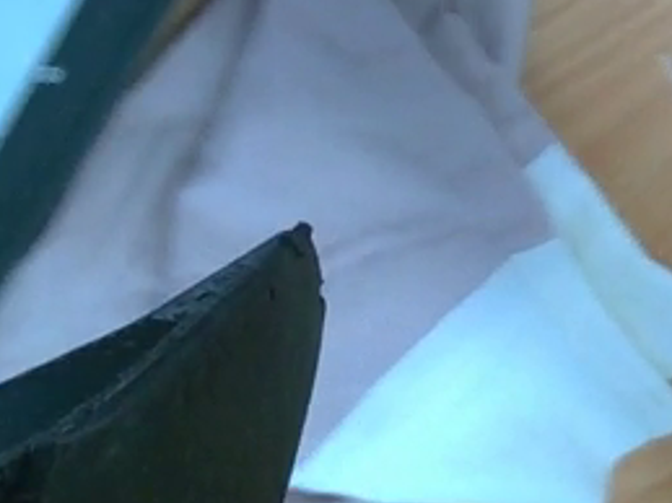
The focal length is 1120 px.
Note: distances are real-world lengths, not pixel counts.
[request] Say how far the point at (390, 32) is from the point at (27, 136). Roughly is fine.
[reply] roughly 3 in
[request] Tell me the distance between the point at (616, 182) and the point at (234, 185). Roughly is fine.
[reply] roughly 3 in
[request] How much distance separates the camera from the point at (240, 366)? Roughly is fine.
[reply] roughly 5 in
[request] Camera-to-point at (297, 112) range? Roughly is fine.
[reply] roughly 9 in
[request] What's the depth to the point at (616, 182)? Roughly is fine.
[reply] roughly 10 in
